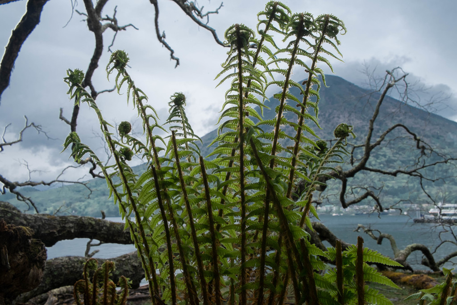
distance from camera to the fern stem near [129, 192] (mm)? 1009 mm.
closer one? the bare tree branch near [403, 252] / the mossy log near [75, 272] The mossy log.
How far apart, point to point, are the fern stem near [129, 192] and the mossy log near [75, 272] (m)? 1.281 m.
